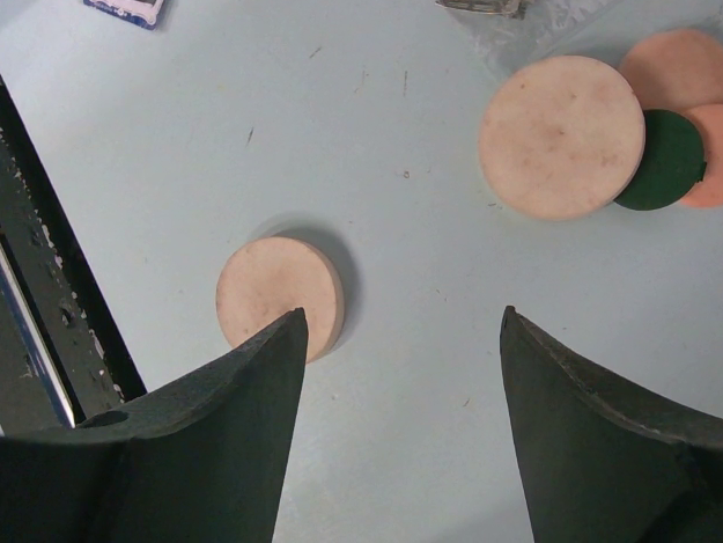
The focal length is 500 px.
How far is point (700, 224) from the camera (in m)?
0.268
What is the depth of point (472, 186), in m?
0.301
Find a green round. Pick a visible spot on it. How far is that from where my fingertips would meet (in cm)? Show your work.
Where the fingertips would meet: pixel (401, 322), depth ≈ 14.9 cm
Green round: pixel (673, 161), depth ≈ 25.3 cm
Ahead = object depth - fingertip depth = 25.3 - 14.9 = 10.4 cm
Right of the fingertips ≈ 13.8 cm
Down from the fingertips ≈ -7.0 cm
Distance = sqrt(ahead^2 + right^2 + down^2) = sqrt(10.4^2 + 13.8^2 + (-7.0)^2) = 18.6 cm
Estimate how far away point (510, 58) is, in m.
0.294
